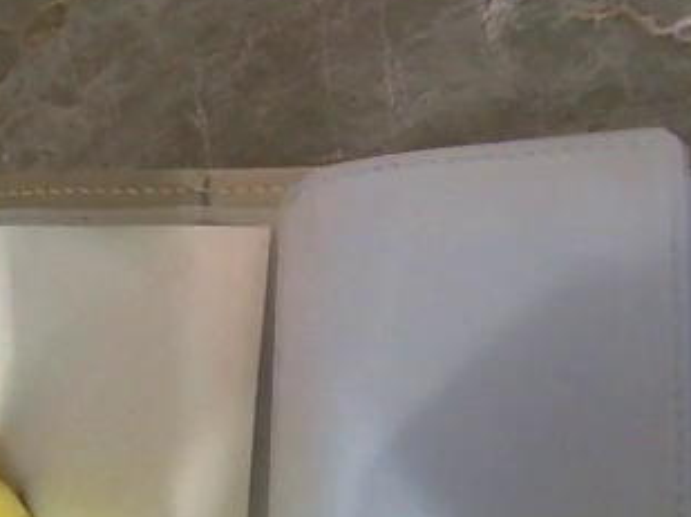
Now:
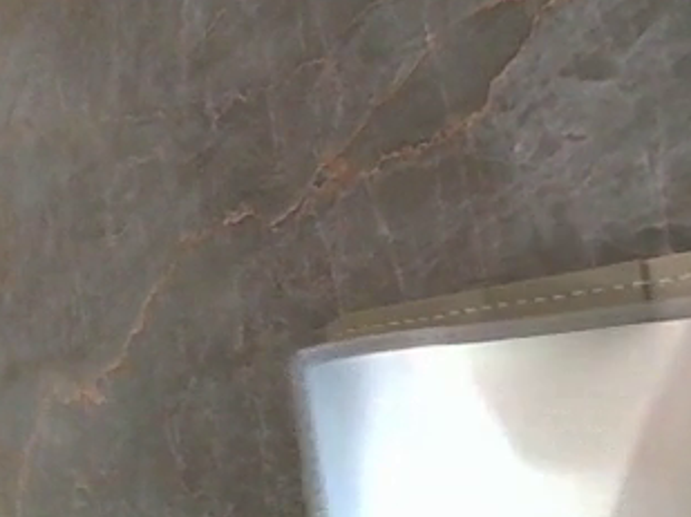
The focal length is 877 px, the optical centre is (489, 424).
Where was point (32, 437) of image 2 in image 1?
out of view
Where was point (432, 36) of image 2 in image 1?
out of view
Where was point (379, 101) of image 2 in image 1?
out of view
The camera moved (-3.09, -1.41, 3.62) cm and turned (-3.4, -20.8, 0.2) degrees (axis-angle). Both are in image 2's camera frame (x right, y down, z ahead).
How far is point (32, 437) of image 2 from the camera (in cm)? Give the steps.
Match in image 1: out of view, so can't triangulate
Estimated depth ≈ 34.2 cm
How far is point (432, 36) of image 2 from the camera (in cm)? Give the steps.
Match in image 1: out of view, so can't triangulate
Estimated depth ≈ 14.8 cm
